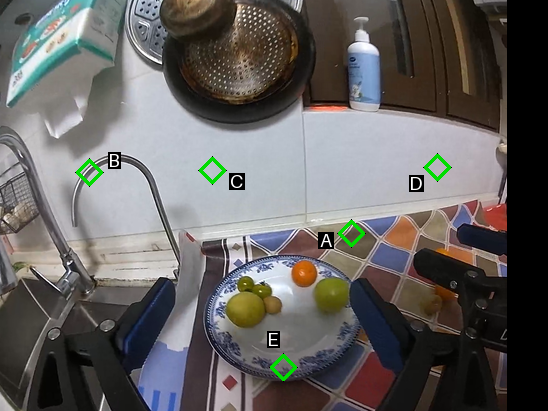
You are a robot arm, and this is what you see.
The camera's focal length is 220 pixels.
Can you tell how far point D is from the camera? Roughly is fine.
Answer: about 14 inches
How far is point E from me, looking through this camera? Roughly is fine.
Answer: about 8 inches
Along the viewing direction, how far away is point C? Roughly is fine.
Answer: about 14 inches
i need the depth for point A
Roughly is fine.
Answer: about 15 inches
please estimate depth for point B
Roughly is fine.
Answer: about 8 inches
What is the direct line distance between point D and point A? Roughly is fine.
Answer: about 11 inches
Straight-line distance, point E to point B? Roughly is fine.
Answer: about 12 inches
